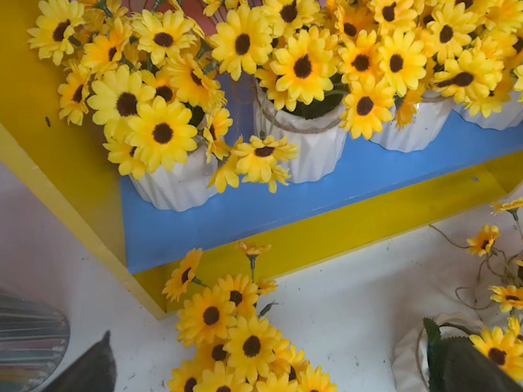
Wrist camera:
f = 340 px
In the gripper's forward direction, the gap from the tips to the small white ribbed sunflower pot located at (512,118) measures 28 cm.
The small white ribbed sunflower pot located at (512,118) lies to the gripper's right.
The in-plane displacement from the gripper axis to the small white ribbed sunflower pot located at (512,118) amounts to 25 cm right and 3 cm down.
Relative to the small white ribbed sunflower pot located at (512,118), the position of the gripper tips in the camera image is lower.
